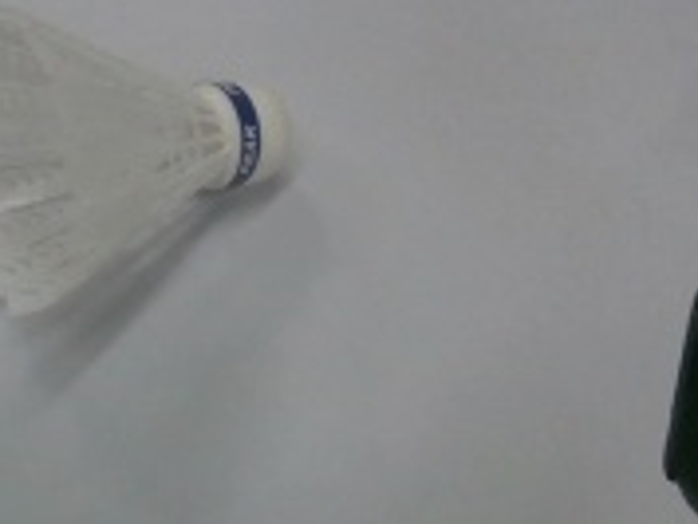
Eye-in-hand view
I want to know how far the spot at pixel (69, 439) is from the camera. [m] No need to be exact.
0.17 m
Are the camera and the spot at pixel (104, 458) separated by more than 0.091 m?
yes
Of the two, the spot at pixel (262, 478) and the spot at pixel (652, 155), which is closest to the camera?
the spot at pixel (262, 478)
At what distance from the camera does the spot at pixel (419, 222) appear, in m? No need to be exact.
0.23 m
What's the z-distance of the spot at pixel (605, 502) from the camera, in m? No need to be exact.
0.21 m
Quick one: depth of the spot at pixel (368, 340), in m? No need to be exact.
0.21 m
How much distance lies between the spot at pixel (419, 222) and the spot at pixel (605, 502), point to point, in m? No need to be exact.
0.08 m
